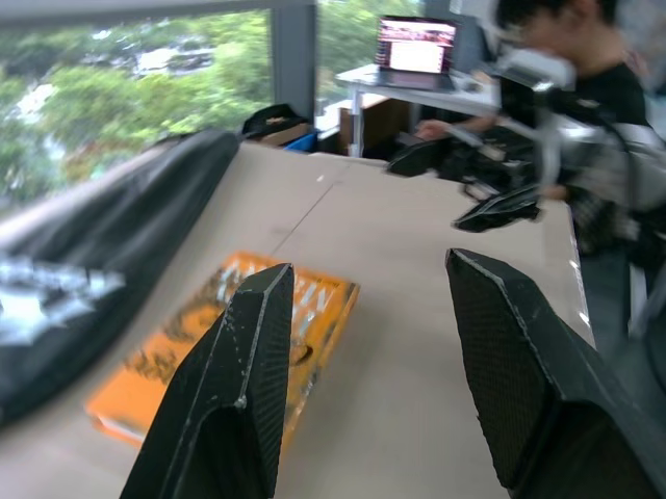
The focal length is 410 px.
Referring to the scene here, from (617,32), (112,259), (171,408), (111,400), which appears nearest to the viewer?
(171,408)

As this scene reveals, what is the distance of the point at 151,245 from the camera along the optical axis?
0.453 metres

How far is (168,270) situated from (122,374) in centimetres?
17.0

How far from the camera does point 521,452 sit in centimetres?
6.5

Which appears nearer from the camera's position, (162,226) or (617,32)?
(162,226)

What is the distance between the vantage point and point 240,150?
0.715 m

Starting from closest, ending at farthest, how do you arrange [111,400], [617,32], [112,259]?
1. [111,400]
2. [112,259]
3. [617,32]

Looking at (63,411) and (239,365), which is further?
(63,411)

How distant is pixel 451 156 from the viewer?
0.339 metres

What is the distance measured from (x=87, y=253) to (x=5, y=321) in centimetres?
10.0

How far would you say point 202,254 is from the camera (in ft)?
1.569

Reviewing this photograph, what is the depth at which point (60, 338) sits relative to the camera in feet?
1.087

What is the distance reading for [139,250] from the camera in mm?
439

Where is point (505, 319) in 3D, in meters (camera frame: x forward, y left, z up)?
(0.071, -0.030, -0.012)

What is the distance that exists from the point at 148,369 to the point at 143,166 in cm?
35.9

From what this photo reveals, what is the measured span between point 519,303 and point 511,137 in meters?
0.275

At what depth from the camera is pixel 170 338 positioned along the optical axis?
32.9cm

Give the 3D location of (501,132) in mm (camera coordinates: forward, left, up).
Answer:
(312, -128, 91)

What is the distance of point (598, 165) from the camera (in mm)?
348

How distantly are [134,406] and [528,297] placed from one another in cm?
28.6

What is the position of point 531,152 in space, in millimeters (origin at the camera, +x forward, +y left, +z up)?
(303, -147, 74)

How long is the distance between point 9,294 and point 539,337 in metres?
0.435

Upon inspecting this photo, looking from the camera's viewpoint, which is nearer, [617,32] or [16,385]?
[16,385]
